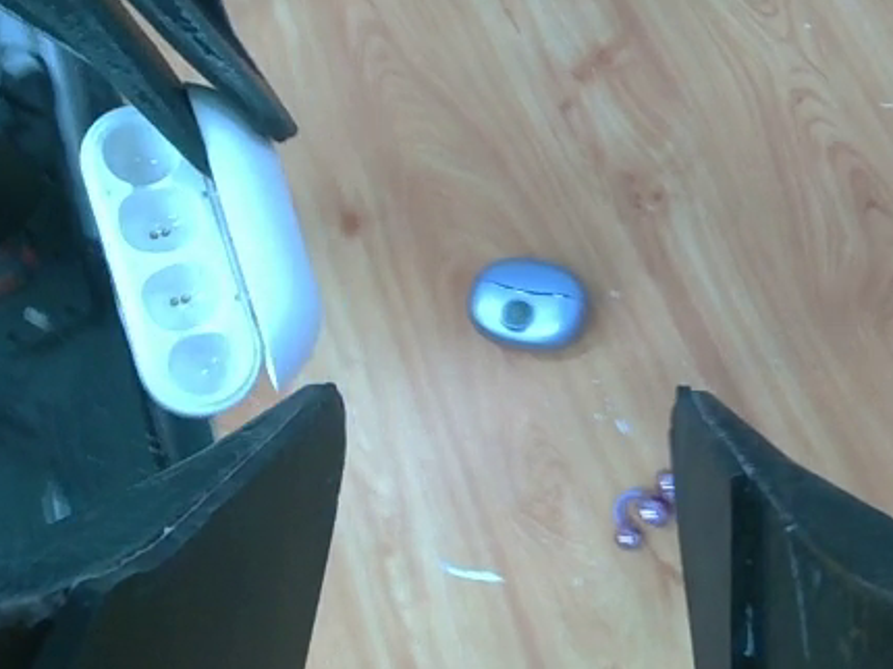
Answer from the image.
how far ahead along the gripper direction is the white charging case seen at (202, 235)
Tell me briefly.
Around 4.7 centimeters to go.
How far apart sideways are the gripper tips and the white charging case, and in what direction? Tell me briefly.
6.3 centimeters left, more or less.
